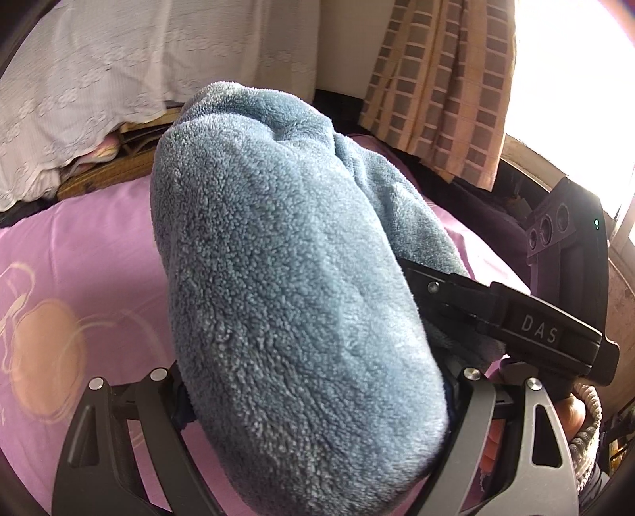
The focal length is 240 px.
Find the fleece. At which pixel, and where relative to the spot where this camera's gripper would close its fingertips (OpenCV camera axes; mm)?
(293,301), offset (-5, -25, -72)

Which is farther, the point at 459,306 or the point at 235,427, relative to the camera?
the point at 459,306

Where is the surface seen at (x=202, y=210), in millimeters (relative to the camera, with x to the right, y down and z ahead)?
(-33, -15, 66)

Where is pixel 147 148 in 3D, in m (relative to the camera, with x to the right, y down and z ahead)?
(-0.382, -0.257, 0.417)

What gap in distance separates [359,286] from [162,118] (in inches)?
22.83

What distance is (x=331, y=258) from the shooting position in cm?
6.5

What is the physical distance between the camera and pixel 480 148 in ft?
1.221

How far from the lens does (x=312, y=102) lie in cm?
67.4

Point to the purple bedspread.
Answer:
[87,254]

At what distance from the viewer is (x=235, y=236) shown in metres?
0.063

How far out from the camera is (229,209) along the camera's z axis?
0.065 m

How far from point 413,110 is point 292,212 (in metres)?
0.508

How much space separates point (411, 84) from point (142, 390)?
1.901 ft

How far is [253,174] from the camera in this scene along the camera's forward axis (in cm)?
6.8

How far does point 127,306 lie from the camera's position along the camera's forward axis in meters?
0.198

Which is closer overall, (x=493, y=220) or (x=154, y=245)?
(x=154, y=245)

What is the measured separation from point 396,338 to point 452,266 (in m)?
0.073

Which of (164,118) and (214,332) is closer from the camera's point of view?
(214,332)

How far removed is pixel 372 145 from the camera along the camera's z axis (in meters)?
0.492
